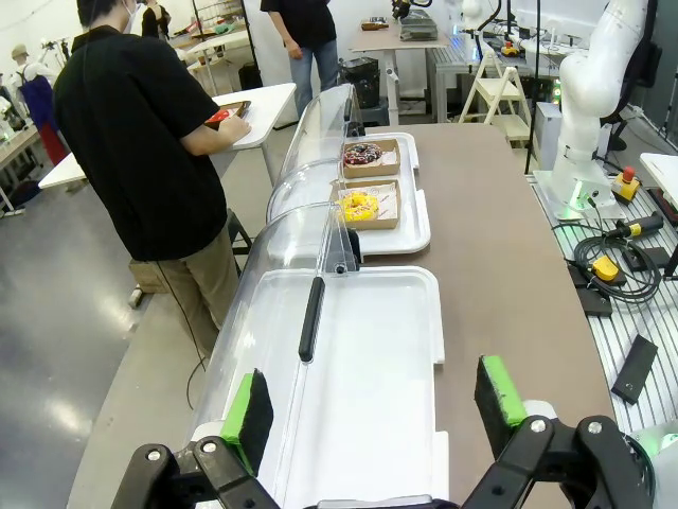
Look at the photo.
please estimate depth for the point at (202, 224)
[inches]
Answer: 35.9 inches
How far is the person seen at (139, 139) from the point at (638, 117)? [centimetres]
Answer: 417.6 centimetres
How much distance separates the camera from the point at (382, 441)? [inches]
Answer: 17.3 inches
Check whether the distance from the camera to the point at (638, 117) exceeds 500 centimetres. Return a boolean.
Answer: false
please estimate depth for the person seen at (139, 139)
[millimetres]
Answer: 708 millimetres
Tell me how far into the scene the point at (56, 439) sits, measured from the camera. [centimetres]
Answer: 138.1 centimetres
